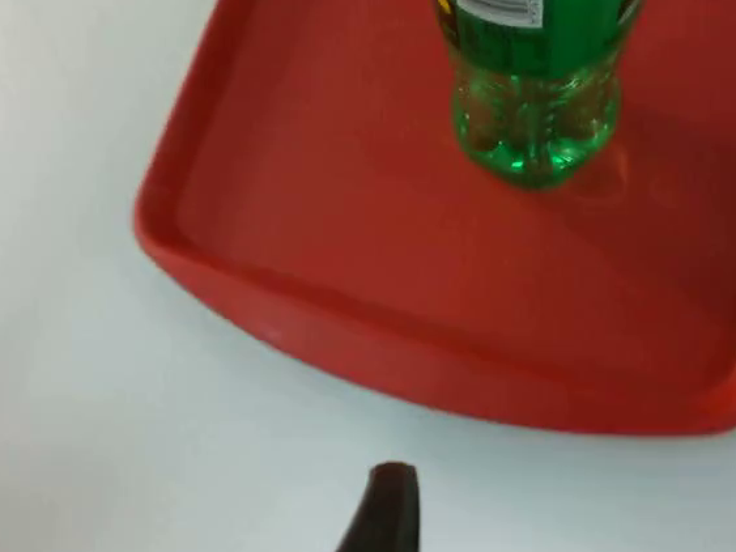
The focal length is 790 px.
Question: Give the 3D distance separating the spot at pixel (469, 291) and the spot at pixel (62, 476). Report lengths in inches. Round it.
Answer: approx. 7 in

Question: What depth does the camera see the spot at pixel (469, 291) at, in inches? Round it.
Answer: approx. 12 in

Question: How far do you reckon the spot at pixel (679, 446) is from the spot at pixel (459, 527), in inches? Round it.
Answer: approx. 3 in

